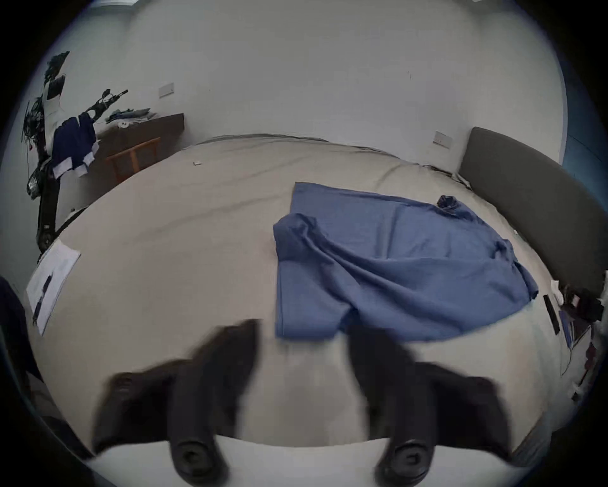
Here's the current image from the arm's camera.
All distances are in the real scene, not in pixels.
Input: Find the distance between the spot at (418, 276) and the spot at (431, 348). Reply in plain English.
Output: Approximately 0.111 metres.
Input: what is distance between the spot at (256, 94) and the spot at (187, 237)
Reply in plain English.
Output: I get 1.212 metres.
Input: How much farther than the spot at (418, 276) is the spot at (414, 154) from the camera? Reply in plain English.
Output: It's 0.857 metres deeper.
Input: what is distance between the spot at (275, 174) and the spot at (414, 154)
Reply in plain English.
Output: ~1.192 metres
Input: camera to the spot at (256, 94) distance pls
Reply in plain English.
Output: It's roughly 0.915 metres from the lens.
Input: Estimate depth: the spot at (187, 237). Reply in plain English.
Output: The depth is 0.254 metres.
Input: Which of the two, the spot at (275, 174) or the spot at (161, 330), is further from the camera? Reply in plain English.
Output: The spot at (275, 174) is deeper.
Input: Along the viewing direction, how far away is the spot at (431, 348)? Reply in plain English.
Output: Somewhere near 0.151 metres.
